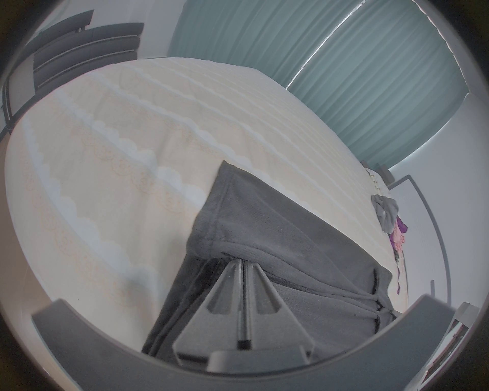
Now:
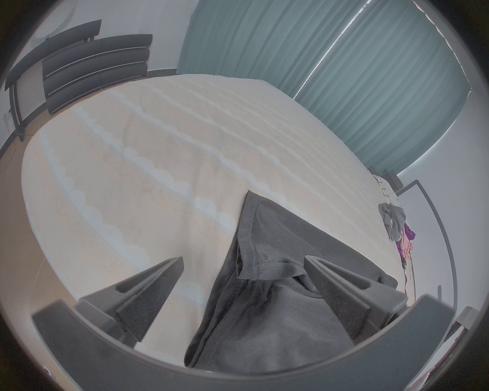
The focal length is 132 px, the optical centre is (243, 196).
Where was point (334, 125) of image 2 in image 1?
[326, 117]
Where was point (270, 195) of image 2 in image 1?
[251, 171]
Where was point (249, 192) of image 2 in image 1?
[224, 162]
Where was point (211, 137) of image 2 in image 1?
[187, 110]
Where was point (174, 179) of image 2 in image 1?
[139, 148]
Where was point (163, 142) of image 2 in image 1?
[134, 114]
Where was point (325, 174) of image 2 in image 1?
[315, 158]
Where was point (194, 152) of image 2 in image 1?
[166, 122]
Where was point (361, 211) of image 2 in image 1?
[353, 199]
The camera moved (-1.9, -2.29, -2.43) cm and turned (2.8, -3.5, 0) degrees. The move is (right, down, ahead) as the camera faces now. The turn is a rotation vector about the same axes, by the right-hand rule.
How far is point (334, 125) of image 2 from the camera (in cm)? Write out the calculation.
Same point in image 1: (326, 117)
Lens distortion: too large to triangulate
Depth: about 120.6 cm
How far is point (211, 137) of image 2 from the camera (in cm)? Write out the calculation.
Same point in image 1: (187, 110)
Lens distortion: too large to triangulate
Depth: about 19.8 cm
